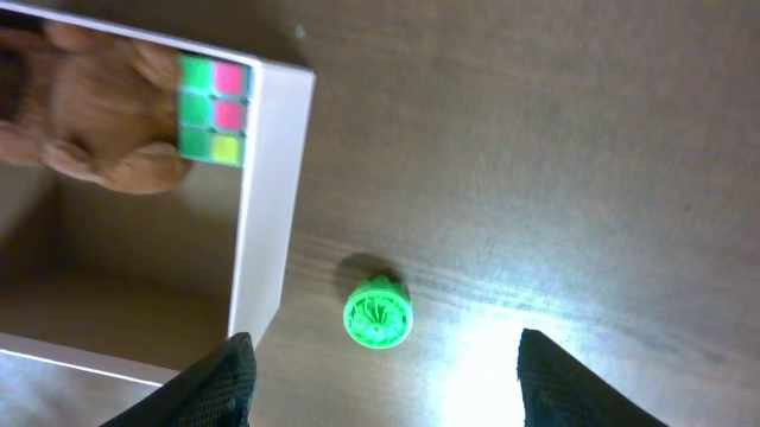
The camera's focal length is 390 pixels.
Looking at the wrist camera feed, what's the up/down separation between the plush and the gripper's pointing line? Answer: 5.1 centimeters up
What left-right shift would put the TCP in line with the box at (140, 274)? Answer: 19.5 centimeters left
How far ahead, along the approach direction, is the plush from the gripper fingers? Answer: 13.6 centimeters
Looking at the image, does the plush sit to the right of the end effector? Return a boolean. Answer: False
If the hand keeps moving straight where it points, how far until the fingertips are level with the box? Answer: 19.1 centimeters
